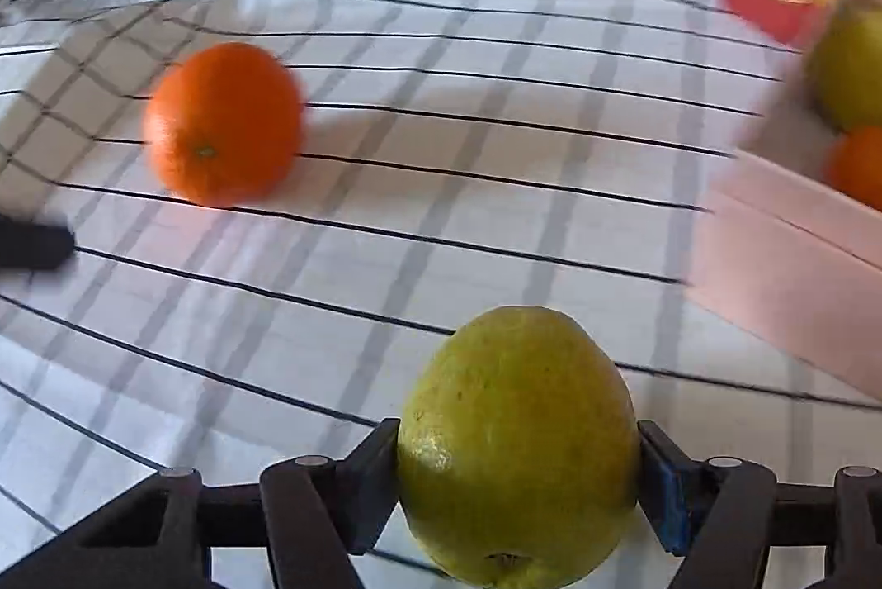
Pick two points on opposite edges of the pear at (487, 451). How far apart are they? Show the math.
Actual size ≈ 4.6 cm
Endpoints: (395, 451), (639, 451)
Size in the image = 639 - 395 = 244 px
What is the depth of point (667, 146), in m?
0.263
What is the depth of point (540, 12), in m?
0.350
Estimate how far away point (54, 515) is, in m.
0.159
